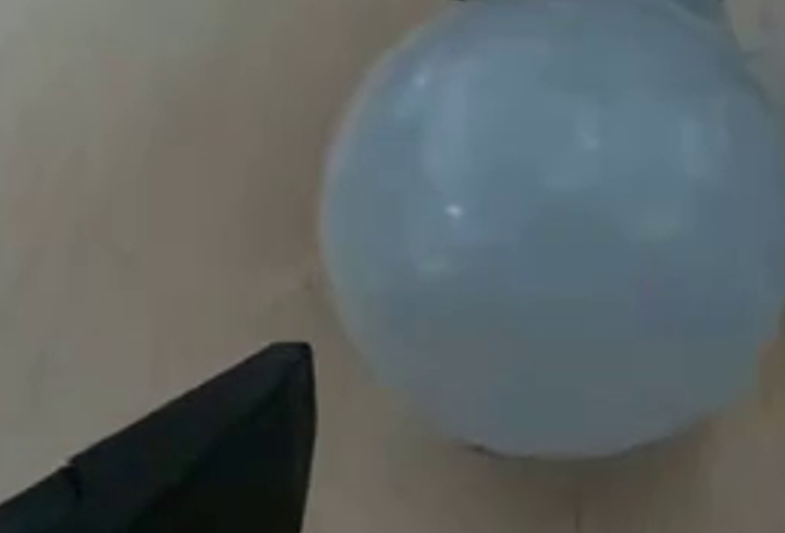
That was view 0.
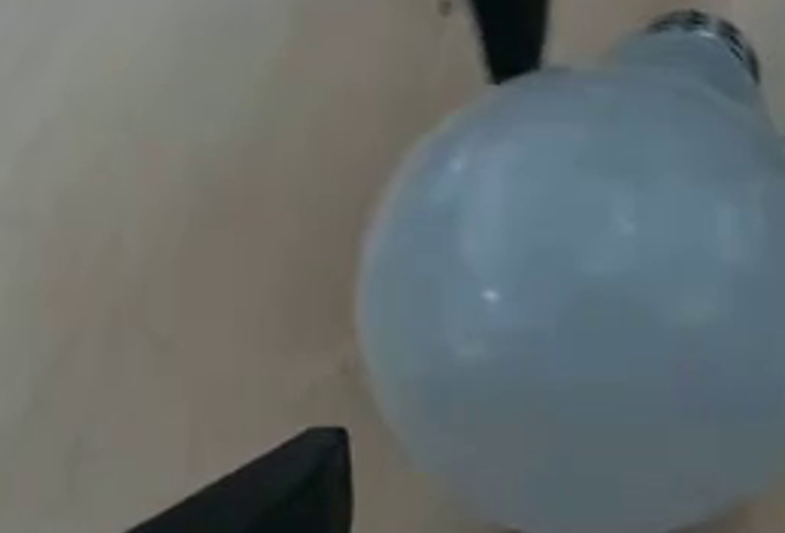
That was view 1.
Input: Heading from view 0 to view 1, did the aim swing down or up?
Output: up
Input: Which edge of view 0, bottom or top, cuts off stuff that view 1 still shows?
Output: top
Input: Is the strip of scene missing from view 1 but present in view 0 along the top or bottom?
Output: bottom
